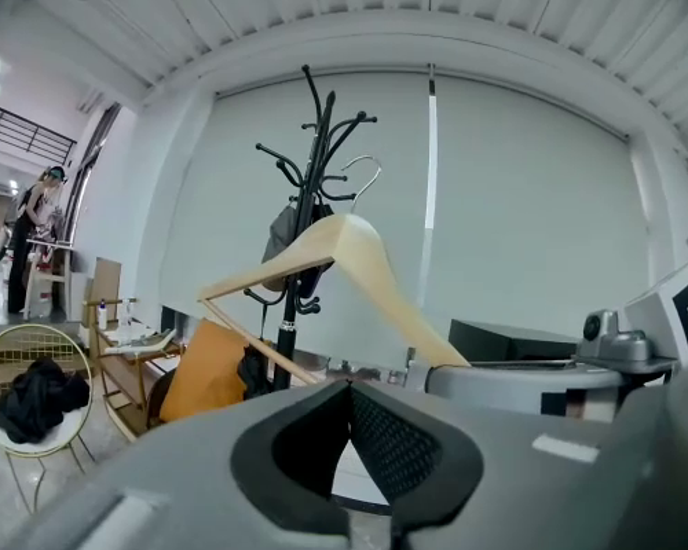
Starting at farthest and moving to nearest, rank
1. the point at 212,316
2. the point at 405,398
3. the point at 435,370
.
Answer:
the point at 212,316 > the point at 435,370 > the point at 405,398

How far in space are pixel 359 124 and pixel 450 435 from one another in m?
1.375

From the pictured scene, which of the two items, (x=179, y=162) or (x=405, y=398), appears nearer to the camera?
(x=405, y=398)

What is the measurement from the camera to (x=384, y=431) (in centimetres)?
7.1

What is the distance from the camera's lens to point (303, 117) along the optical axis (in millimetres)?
1155

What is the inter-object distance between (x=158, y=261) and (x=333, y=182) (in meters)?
1.398

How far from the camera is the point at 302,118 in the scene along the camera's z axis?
115.6 centimetres

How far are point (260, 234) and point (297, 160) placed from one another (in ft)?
1.598

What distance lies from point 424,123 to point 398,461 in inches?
54.56

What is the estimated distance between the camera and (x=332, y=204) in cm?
104.2

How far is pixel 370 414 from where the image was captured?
82mm

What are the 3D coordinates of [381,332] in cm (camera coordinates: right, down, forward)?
(17.5, 26.5, 93.2)

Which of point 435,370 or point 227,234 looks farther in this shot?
point 227,234

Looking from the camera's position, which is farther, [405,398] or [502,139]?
[502,139]

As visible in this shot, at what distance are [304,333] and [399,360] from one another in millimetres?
479

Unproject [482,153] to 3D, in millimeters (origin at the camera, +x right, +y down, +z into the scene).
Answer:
(743, -667, 909)

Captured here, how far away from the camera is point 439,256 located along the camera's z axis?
915mm

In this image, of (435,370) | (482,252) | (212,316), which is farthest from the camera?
(212,316)

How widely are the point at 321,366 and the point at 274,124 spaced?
1.568 metres

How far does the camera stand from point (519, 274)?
82.8 cm

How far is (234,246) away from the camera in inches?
45.40

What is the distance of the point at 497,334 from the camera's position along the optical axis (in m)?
0.390

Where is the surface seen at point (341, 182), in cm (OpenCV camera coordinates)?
(-1.2, -49.1, 104.6)
